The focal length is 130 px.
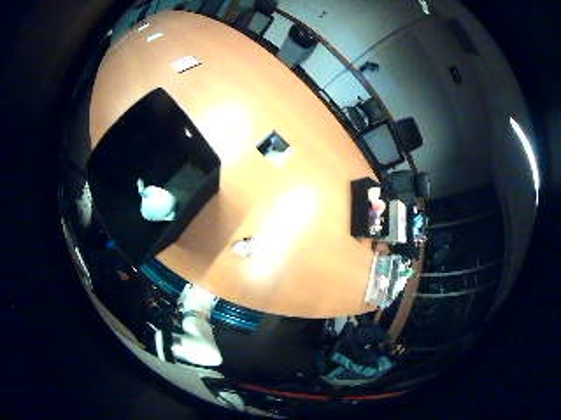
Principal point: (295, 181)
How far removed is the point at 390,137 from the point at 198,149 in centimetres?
146.3

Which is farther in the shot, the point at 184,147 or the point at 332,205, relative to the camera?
the point at 332,205

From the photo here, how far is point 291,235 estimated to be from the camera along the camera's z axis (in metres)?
0.579

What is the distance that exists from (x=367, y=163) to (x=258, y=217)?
112.2 centimetres

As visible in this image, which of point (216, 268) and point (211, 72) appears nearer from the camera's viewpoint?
point (216, 268)

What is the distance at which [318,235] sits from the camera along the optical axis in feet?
2.158

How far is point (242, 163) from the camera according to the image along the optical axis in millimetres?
541

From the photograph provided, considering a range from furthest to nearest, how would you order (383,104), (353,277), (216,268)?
(383,104) → (353,277) → (216,268)

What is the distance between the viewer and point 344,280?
677 millimetres

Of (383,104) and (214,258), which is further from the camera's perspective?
(383,104)

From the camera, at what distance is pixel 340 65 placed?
5.953 feet

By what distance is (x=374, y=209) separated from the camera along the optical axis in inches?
37.33

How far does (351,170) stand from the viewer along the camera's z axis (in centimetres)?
98.4

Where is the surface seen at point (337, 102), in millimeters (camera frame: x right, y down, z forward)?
(838, -1589, 2399)

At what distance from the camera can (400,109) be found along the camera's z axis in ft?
5.938

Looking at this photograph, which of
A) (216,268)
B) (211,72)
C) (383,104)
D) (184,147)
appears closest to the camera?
(184,147)

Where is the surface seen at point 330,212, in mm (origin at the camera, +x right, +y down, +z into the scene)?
(198, 197, 747)

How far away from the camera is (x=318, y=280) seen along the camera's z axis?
0.583 meters

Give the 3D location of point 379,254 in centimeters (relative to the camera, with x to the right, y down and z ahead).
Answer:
(75.8, 69.2, 96.7)

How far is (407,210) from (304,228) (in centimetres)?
99.1

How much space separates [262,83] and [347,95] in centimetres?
216.2

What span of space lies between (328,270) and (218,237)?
600mm

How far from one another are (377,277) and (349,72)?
2.947 m
